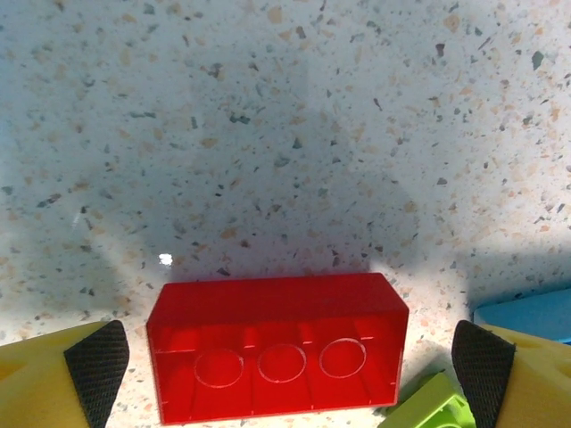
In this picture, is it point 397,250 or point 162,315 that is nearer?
point 162,315

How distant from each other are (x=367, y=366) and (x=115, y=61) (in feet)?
0.325

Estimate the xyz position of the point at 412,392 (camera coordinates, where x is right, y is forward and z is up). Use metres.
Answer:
(0.047, 0.126, -0.066)

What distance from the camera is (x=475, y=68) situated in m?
0.091

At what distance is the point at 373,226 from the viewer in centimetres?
10.3

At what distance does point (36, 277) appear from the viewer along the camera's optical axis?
9.7 centimetres

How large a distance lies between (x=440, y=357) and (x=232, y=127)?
105mm

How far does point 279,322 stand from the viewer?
0.085 meters

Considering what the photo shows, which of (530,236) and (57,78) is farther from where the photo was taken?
(530,236)

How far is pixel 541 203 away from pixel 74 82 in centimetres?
13.5

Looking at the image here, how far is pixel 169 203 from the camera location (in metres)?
0.094

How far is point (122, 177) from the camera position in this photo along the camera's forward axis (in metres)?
0.091

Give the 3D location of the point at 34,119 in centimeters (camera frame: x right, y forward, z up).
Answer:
(-6.1, 8.4, 2.3)

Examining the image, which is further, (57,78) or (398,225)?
(398,225)

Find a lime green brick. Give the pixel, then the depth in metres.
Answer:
(433, 406), 0.112 metres

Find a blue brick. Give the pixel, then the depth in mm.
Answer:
(526, 314), 105 mm

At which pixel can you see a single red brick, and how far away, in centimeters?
(277,357), 8.8 centimeters

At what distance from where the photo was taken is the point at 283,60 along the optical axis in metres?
0.086

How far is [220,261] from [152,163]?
0.109 feet

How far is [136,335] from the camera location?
4.19 inches
